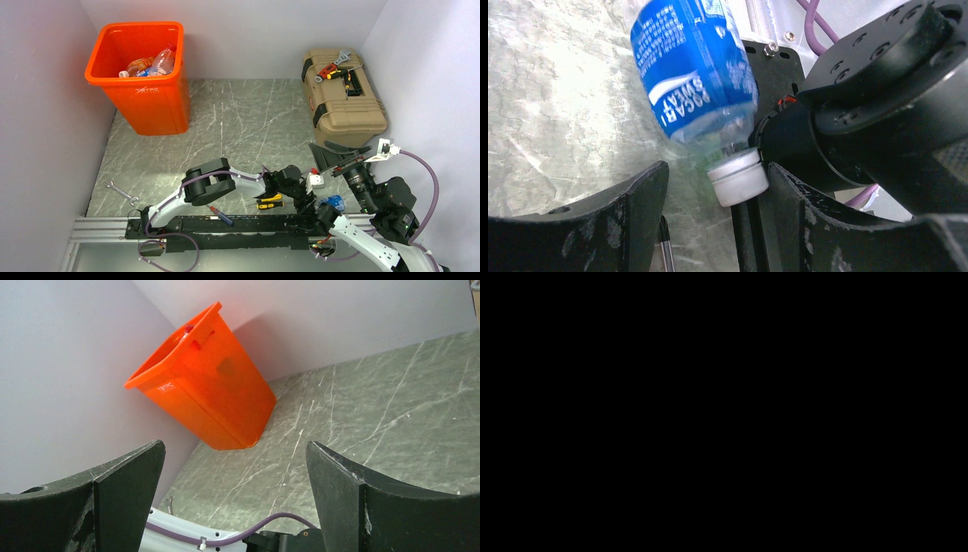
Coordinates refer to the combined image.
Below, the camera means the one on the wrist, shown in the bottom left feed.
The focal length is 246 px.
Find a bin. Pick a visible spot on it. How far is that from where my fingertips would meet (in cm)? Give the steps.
Where the fingertips would meet: pixel (235, 446), depth: about 14.9 cm
Bin: pixel (204, 382), depth: about 66.0 cm
Ahead = object depth - fingertip depth = 66.0 - 14.9 = 51.1 cm
Right of the fingertips: about -10.3 cm
Down from the fingertips: about -10.6 cm
Straight-line distance = sqrt(ahead^2 + right^2 + down^2) = sqrt(51.1^2 + (-10.3)^2 + (-10.6)^2) = 53.2 cm
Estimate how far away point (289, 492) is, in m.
0.58
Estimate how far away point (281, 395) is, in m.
0.89
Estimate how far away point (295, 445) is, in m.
0.67
